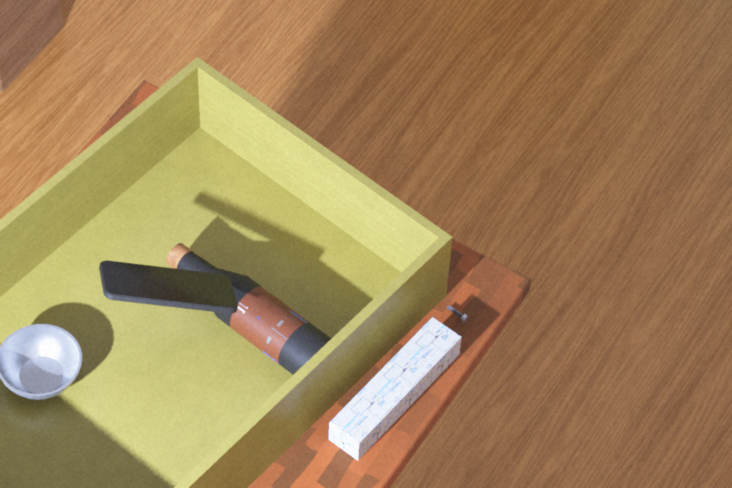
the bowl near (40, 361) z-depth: 9 ft.
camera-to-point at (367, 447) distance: 9 ft.
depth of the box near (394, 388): 9 ft.
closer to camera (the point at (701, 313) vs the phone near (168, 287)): The phone near (168, 287).
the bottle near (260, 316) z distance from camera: 9 ft.
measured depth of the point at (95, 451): 9 ft.
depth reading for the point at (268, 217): 9 ft.
